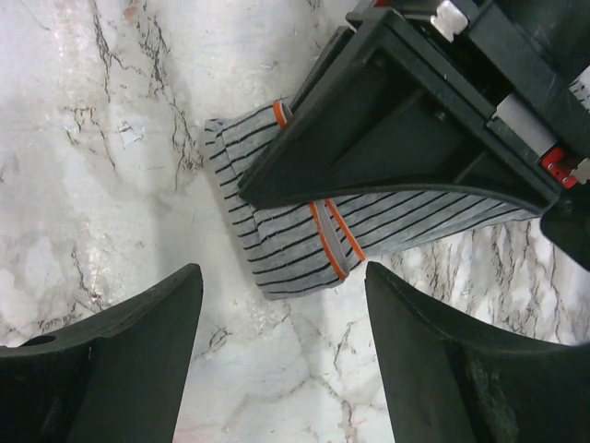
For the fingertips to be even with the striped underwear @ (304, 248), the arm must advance 1.0 cm.
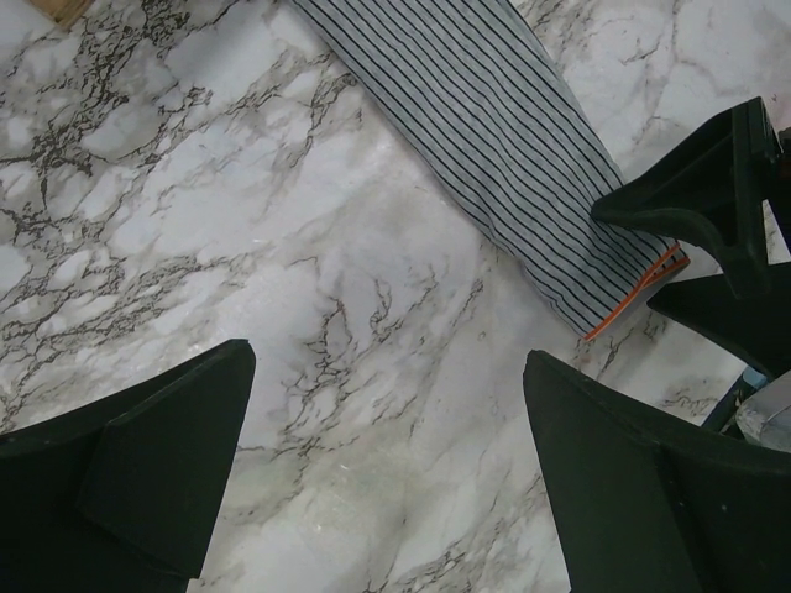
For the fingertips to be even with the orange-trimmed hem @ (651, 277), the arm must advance 10.8 cm.
